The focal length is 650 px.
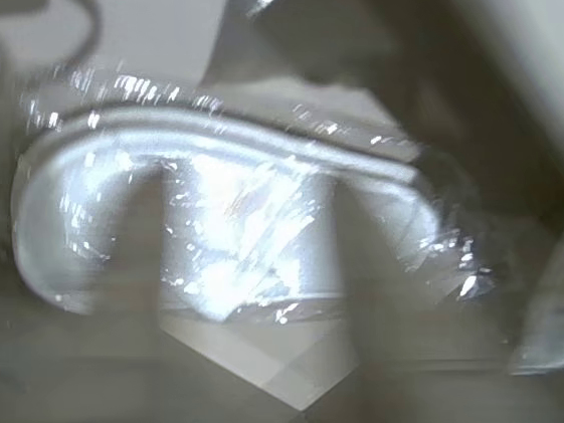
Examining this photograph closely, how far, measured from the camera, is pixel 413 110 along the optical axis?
416 millimetres

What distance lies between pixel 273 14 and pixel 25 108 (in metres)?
0.142

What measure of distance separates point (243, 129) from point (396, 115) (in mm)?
102

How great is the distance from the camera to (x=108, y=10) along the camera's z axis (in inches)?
12.66

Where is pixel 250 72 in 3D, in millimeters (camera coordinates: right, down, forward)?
(-18, -77, 365)

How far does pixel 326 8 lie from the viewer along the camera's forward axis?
1.191 ft

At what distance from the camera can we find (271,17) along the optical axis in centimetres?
35.4

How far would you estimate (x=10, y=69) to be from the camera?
1.039 ft

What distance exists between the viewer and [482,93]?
0.429 meters

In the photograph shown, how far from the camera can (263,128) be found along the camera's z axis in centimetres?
37.6

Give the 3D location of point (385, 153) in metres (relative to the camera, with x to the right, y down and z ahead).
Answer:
(0.064, -0.037, 0.420)

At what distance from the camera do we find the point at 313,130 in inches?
15.56

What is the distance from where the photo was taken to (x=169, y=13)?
33.4 cm

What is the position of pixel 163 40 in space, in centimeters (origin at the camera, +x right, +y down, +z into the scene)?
(-6.3, -9.0, 33.9)
